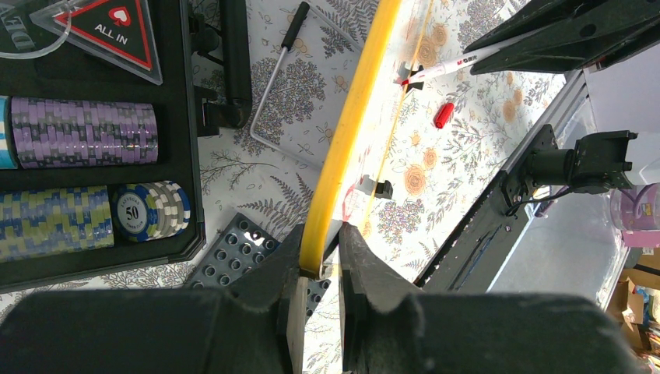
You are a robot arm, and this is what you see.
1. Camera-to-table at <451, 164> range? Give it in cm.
around 48.3 centimetres
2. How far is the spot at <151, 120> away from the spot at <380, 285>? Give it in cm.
around 19.4 centimetres
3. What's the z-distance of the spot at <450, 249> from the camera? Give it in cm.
around 48.6 centimetres
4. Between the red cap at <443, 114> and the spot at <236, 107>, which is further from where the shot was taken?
the red cap at <443, 114>
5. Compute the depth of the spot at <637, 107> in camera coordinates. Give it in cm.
around 71.2 centimetres
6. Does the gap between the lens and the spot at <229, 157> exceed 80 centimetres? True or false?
false
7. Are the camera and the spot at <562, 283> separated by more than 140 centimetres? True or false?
false
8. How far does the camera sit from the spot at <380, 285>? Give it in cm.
around 7.9 centimetres
